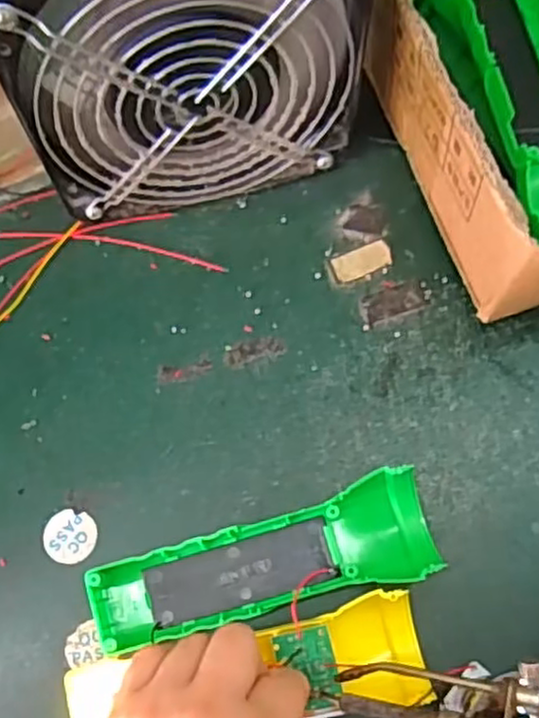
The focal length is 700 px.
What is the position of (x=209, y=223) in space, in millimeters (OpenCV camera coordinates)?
(-33, -70, 397)

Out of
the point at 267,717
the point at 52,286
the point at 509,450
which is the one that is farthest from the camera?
the point at 52,286

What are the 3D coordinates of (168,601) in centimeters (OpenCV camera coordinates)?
(-4.9, 11.8, 32.3)

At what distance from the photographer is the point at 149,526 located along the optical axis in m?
0.34

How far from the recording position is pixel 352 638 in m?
0.31

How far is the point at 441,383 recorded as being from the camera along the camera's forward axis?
1.189 ft

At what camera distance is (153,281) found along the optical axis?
387mm

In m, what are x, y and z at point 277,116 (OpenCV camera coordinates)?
(0.002, -0.107, 0.347)

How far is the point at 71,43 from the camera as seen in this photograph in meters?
0.28

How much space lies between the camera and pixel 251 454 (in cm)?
35.1

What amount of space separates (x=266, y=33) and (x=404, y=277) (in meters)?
0.14

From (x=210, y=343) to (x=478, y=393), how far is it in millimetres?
138

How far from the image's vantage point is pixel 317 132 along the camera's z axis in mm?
366

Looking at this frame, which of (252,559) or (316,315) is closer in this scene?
(252,559)

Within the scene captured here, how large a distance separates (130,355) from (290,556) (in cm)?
13.5

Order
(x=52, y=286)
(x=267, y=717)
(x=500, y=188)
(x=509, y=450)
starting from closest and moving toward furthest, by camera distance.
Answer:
(x=267, y=717) < (x=500, y=188) < (x=509, y=450) < (x=52, y=286)

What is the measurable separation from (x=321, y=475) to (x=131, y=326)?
128 millimetres

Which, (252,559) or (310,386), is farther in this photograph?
(310,386)

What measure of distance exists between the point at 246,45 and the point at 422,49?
76mm

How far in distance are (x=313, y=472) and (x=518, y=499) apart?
0.327 ft

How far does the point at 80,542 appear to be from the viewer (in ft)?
1.11

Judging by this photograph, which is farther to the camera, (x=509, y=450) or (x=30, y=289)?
(x=30, y=289)

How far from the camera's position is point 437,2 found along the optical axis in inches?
15.07
